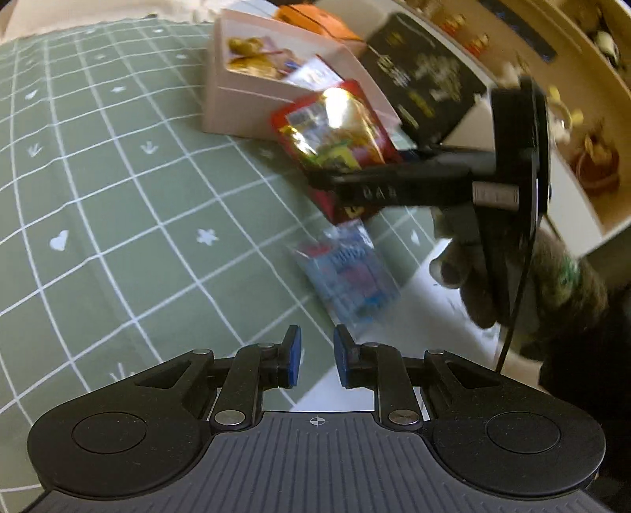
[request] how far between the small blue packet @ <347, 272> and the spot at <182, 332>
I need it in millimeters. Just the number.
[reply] 126
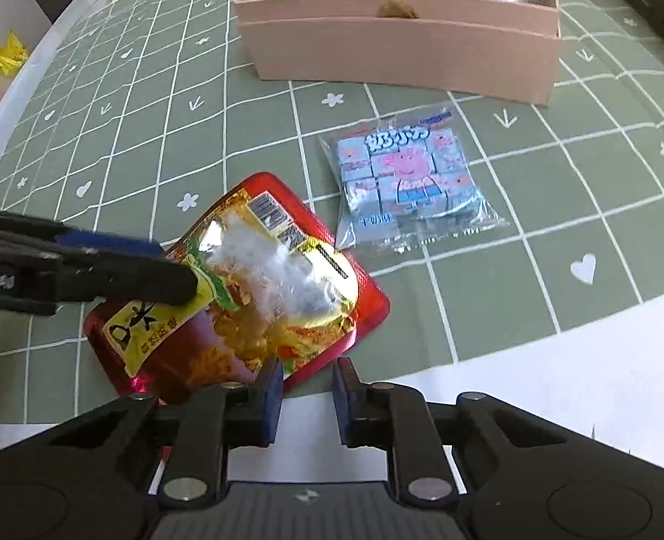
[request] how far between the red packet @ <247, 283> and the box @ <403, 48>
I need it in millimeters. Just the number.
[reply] 163
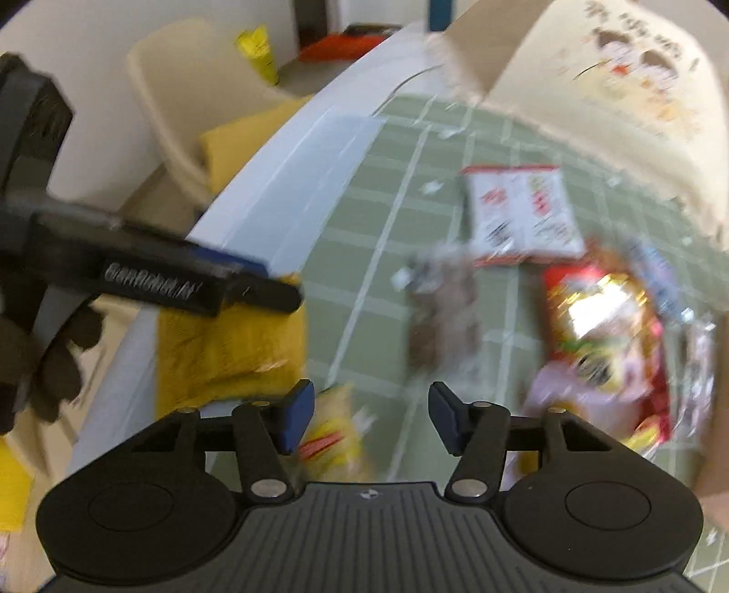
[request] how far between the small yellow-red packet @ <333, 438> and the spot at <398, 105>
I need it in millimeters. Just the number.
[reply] 362
